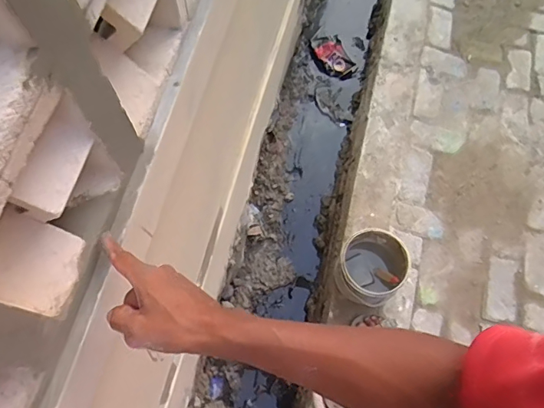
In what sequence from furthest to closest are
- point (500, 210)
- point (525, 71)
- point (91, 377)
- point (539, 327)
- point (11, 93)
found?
point (525, 71) > point (500, 210) > point (539, 327) > point (91, 377) > point (11, 93)

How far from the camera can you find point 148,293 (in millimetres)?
404

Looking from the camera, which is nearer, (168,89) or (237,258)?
(168,89)

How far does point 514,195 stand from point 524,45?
1.880 ft

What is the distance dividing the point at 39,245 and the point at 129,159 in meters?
0.129

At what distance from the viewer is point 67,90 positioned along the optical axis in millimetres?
349

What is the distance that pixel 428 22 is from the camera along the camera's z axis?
1.596m

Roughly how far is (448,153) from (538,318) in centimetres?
54.9

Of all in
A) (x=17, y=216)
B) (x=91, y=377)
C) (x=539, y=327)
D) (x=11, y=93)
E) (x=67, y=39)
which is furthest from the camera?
(x=539, y=327)

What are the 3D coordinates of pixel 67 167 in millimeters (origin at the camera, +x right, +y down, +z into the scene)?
(-178, -32, 398)

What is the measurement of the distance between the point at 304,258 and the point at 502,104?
0.854 meters

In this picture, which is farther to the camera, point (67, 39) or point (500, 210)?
point (500, 210)

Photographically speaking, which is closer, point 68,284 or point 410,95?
point 68,284

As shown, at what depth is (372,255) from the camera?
1.327m

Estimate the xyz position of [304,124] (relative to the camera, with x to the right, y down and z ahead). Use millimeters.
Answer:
(134, -320, 1835)

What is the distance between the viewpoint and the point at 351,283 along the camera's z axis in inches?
45.04

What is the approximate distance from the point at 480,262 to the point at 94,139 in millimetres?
1236

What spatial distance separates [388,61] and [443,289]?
78.1cm

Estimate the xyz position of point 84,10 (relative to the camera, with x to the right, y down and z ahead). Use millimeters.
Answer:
(-140, -144, 340)

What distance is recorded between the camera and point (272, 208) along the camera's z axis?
5.567ft

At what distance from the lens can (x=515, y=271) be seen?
132.7cm

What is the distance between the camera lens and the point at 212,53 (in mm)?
664

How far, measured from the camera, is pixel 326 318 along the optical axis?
1306mm
